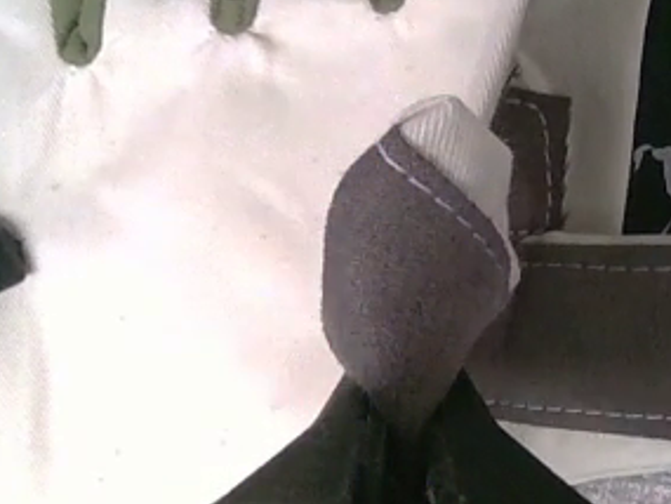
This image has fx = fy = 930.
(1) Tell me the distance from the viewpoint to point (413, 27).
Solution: 160 mm
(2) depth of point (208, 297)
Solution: 184 mm
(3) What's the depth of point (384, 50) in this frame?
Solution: 163 mm
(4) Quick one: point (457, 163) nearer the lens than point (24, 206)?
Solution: yes
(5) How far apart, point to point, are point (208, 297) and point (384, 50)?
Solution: 59 mm
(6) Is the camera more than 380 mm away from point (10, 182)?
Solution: no
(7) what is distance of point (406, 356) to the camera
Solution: 112 mm
